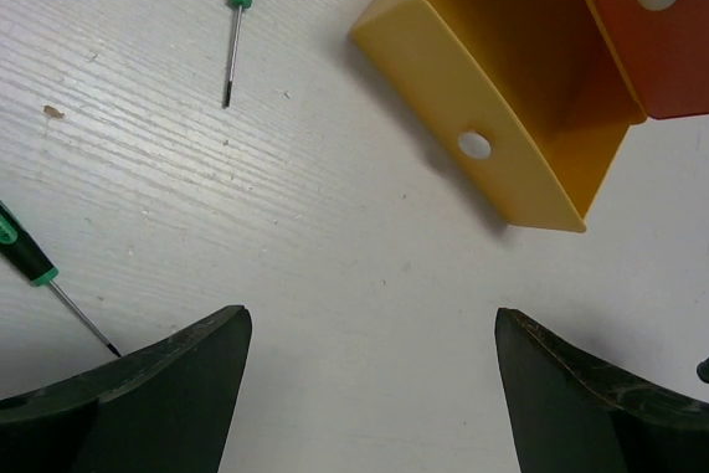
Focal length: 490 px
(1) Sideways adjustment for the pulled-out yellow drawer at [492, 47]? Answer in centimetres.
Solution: right 7.7
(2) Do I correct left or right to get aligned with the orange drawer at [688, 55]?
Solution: right
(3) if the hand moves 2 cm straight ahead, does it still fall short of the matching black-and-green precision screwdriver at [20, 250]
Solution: yep
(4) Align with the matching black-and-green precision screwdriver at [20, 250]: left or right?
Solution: left
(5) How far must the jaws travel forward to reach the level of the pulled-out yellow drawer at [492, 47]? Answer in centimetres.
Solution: 25.3
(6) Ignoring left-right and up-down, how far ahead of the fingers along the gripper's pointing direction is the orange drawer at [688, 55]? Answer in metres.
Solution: 0.192
